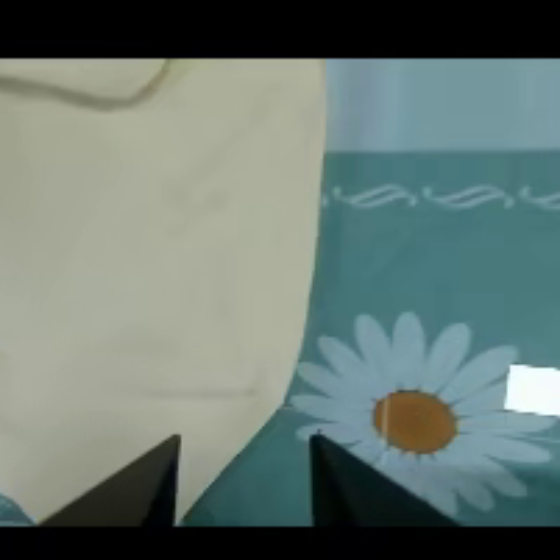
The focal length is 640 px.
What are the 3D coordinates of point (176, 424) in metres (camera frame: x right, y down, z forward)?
(-0.064, 0.090, 0.387)

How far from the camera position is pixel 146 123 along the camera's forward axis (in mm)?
298

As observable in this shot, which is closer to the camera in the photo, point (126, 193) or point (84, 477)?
point (126, 193)

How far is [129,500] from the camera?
0.138 metres

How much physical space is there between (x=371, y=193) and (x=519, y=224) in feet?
0.210

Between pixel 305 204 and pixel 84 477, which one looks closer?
pixel 305 204

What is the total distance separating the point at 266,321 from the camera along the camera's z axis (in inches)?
13.22

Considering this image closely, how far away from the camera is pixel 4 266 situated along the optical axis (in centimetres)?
35.6

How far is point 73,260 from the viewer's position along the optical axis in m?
0.344

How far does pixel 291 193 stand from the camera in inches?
11.80

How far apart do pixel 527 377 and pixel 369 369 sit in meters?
0.077

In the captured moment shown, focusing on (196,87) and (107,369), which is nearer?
(196,87)

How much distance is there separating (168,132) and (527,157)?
0.155m

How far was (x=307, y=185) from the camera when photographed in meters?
0.296

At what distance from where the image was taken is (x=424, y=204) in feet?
0.951

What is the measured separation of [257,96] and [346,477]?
18.1cm

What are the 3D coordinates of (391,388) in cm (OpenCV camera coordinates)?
(5.9, 5.8, 33.9)

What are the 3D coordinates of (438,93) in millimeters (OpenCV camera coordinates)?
(63, -75, 267)

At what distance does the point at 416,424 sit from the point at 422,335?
2.24 inches

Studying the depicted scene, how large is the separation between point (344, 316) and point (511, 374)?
0.086 m

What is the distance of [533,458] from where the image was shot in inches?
13.35
